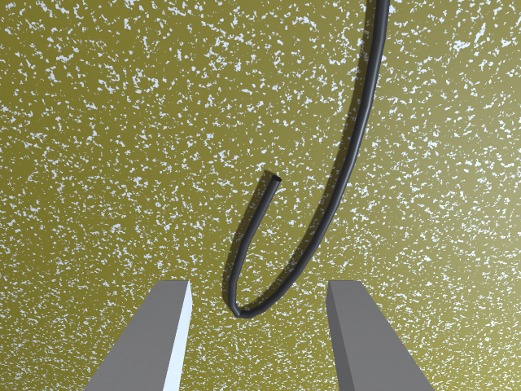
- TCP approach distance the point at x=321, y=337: 4.1 inches
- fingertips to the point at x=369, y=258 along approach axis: 4.1 inches
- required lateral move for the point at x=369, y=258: right
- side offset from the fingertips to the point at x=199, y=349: left by 1.6 inches
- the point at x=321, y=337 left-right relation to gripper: right
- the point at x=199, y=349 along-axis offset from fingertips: 4.1 inches
